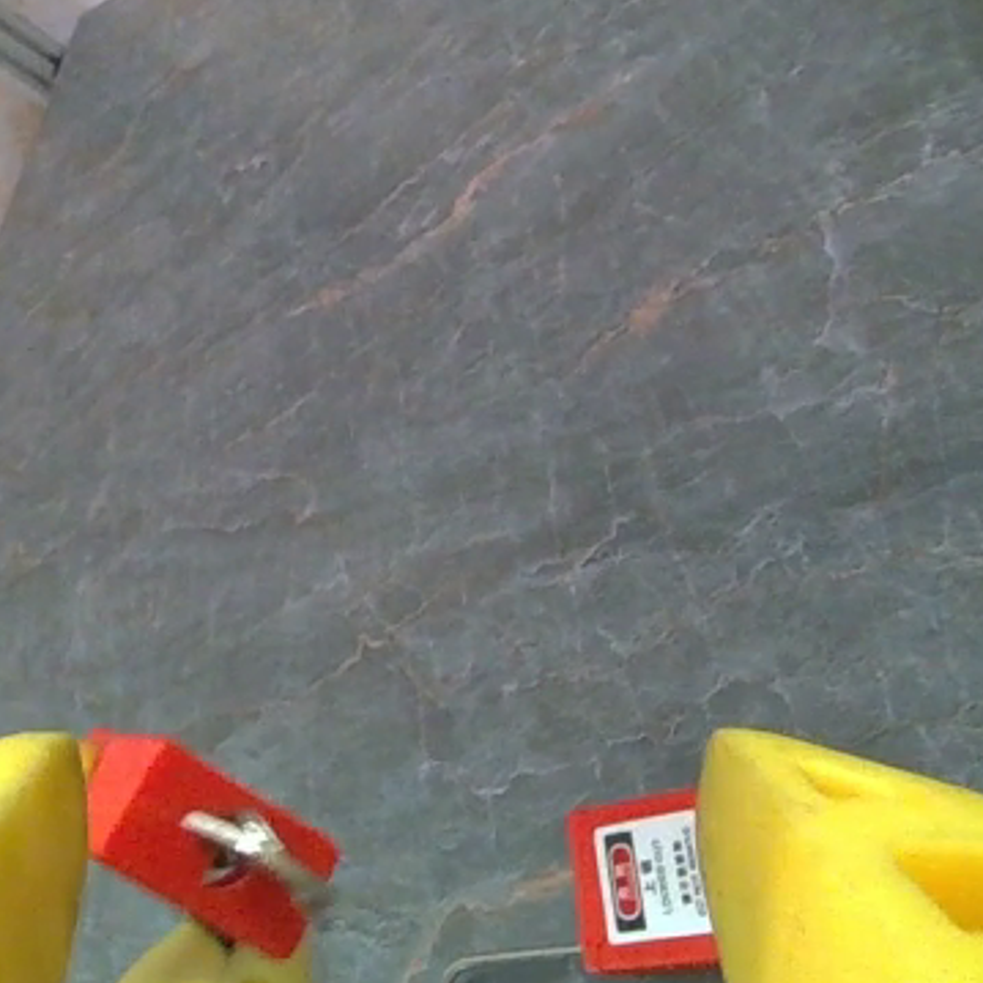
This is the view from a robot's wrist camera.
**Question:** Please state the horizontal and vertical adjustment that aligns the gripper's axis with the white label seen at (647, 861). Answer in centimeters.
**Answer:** Right: 6.3 centimeters, down: 14.9 centimeters

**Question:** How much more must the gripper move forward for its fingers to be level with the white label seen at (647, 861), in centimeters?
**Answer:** 11.6 centimeters

